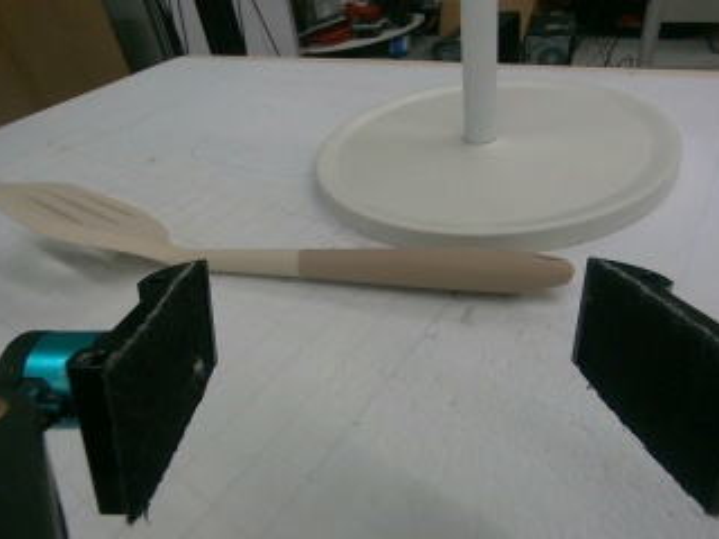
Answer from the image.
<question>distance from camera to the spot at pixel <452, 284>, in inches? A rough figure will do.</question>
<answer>Estimated at 8 in.</answer>
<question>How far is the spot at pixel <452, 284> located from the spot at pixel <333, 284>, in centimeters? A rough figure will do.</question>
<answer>That's roughly 6 cm.</answer>
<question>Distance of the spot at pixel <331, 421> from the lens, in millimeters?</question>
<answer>The spot at pixel <331, 421> sits about 168 mm away.</answer>
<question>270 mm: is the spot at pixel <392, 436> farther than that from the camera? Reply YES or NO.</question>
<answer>NO</answer>
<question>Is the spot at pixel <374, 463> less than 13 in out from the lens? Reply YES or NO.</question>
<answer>YES</answer>
